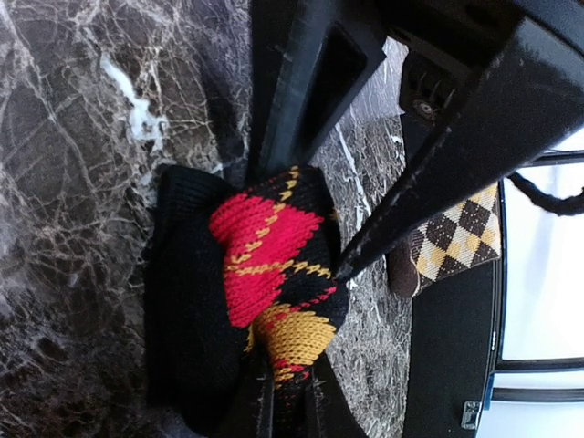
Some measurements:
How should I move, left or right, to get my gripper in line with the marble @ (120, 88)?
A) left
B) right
A
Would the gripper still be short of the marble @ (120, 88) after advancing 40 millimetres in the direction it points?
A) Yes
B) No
B
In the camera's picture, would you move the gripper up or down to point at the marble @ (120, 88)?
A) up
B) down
A
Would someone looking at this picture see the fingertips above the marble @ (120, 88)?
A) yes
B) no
B
